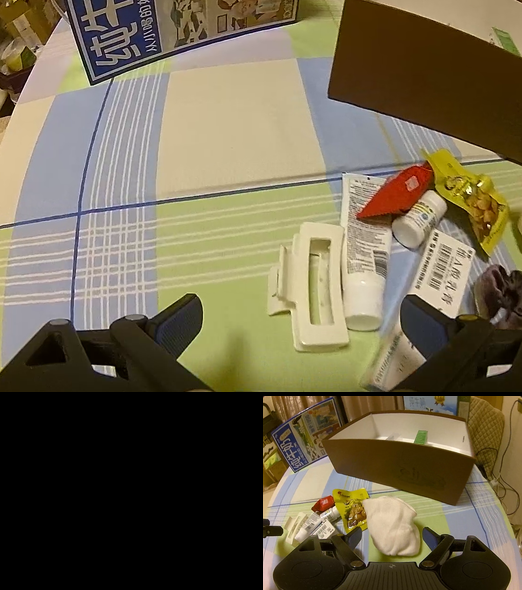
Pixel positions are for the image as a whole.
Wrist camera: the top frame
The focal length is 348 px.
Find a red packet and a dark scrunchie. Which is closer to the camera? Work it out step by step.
Red packet: at (397, 194), depth ≈ 25.2 cm
Dark scrunchie: at (511, 292), depth ≈ 22.3 cm
Comparison: 22.3 < 25.2
Answer: dark scrunchie
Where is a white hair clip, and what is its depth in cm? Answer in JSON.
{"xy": [315, 287], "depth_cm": 22.1}
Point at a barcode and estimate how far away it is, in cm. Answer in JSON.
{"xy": [439, 265], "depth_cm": 23.4}
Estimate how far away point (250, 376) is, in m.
0.208
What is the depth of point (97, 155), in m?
0.284
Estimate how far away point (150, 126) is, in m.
0.308
